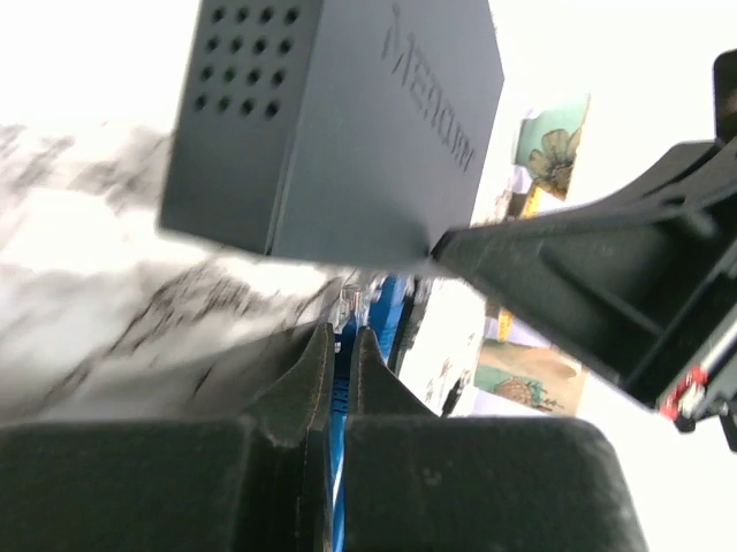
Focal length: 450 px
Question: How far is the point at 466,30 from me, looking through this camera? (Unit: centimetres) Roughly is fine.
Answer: 14cm

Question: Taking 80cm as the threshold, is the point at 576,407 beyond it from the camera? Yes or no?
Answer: no

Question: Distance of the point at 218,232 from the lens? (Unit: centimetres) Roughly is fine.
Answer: 7cm

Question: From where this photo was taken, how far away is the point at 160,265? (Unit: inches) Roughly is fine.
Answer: 3in

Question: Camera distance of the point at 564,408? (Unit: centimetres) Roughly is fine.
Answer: 58cm

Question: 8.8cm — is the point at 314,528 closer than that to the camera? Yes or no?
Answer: yes

